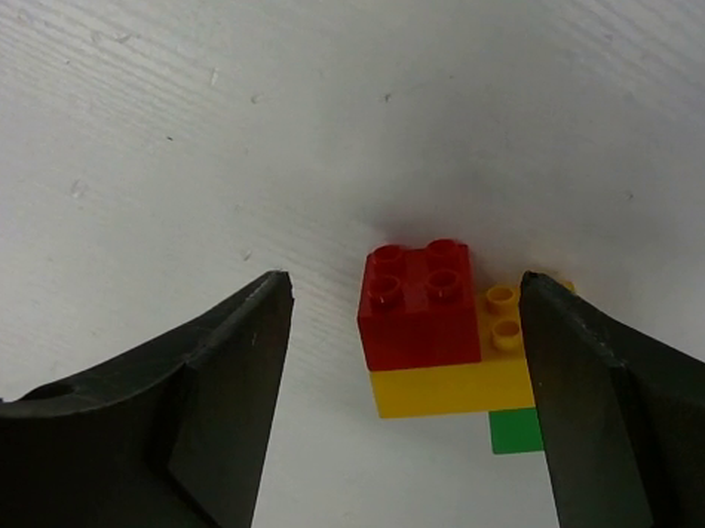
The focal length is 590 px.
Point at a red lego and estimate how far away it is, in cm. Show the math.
Location: (416, 304)
Edge pixels: (410, 250), (422, 366)
Span in the image = √((422 - 410)² + (366 - 250)²) = 117 px
Physical span ≈ 3.3 cm
Depth = focal length × physical span / span in the image = 590 × 3.3 / 117 = 16.6 cm
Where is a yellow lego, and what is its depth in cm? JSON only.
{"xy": [494, 383], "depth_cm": 16.0}
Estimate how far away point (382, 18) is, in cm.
14.6
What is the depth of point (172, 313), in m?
0.193
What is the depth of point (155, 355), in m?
0.091
